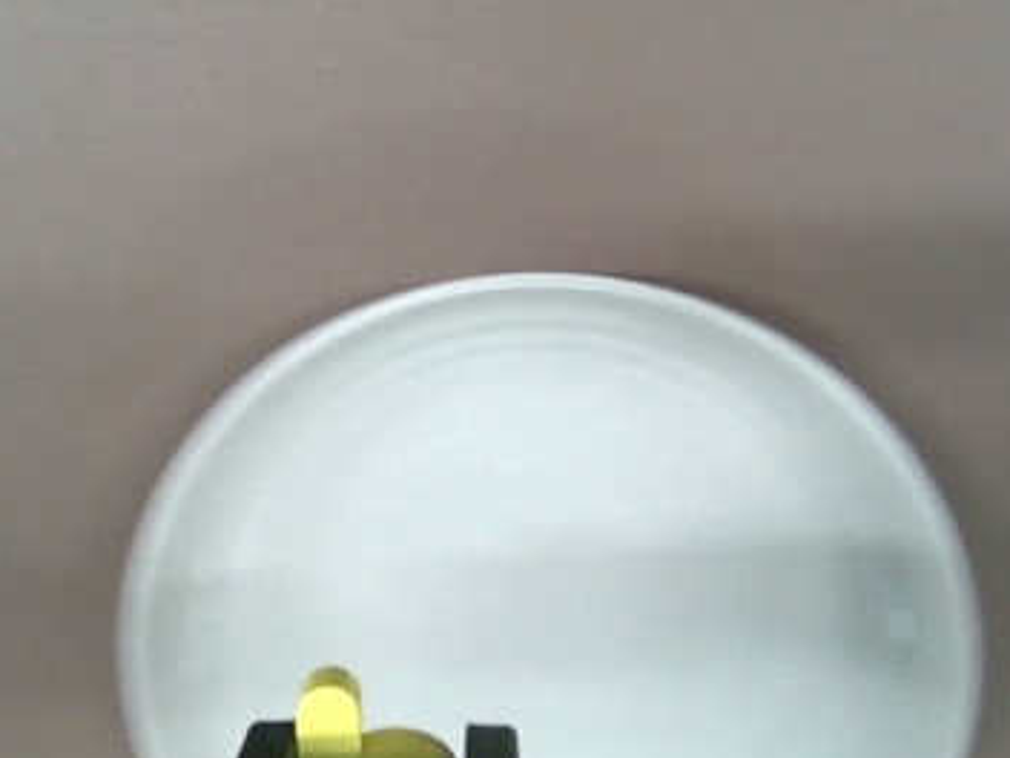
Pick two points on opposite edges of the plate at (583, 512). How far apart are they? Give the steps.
Actual size ≈ 19.4 cm
Edge pixels: (146, 507), (977, 652)
Size in the image = √((977 − 146)² + (652 − 507)²) = 844 px
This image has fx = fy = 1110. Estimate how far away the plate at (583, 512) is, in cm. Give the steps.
Distance from the camera = focal length × actual size / size in the image = 1110 × 19.4 / 844 = 25.5 cm
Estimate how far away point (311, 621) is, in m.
0.284
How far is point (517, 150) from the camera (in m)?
0.256
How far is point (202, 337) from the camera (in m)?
0.273
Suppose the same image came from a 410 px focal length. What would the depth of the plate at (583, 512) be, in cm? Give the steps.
Distance from the camera = focal length × actual size / size in the image = 410 × 19.4 / 844 = 9.4 cm
